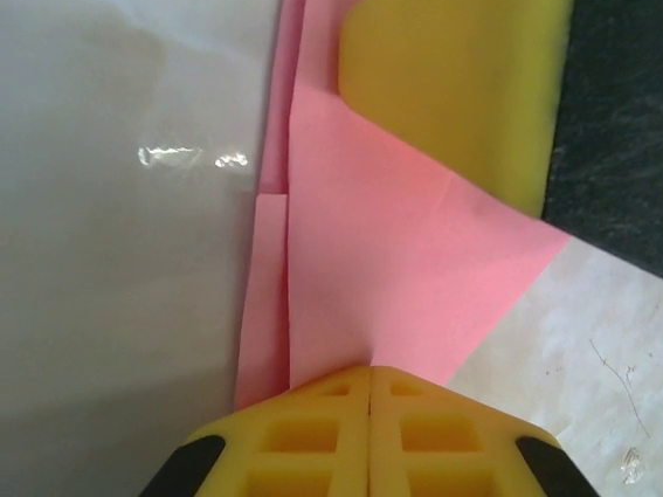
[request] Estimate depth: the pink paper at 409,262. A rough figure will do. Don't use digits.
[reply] four inches
